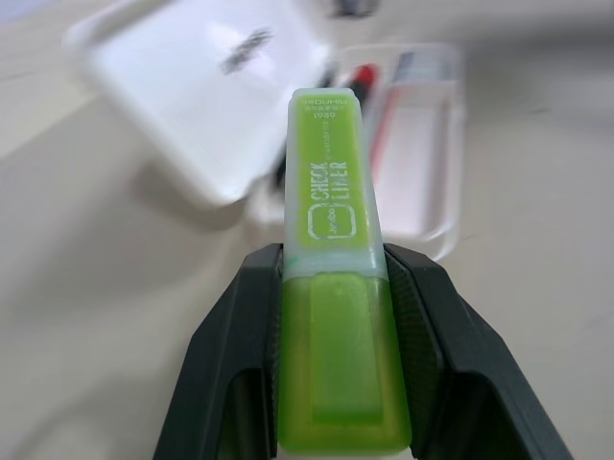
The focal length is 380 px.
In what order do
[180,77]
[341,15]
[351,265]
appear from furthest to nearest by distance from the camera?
[341,15] → [180,77] → [351,265]

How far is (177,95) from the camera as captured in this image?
0.163m

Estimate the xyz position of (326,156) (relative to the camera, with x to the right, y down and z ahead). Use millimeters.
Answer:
(6, -22, 109)

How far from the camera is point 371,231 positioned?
9.2 centimetres

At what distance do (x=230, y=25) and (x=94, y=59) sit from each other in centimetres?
8.6

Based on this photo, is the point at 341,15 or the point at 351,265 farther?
the point at 341,15

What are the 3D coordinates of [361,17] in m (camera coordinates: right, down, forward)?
(0.057, -0.220, 0.386)

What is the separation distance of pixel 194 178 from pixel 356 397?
0.122 meters

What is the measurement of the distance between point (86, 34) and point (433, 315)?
0.487ft

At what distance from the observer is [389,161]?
0.697 ft

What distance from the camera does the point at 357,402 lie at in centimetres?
6.8

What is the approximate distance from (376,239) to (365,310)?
0.066ft

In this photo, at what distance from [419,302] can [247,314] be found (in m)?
0.031

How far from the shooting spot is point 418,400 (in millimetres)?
65

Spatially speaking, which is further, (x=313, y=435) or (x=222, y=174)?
(x=222, y=174)

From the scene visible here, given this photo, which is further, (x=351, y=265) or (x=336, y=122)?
(x=336, y=122)

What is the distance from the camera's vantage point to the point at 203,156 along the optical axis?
0.168 metres

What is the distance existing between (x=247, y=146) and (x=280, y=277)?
0.405 ft

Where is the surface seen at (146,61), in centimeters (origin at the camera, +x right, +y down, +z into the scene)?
(-6.4, -6.9, 15.2)

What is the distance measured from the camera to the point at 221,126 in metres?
0.180

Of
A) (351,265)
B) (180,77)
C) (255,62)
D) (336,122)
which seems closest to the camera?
(351,265)

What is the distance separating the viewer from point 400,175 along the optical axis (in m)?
0.202

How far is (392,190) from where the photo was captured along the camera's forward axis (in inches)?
7.69
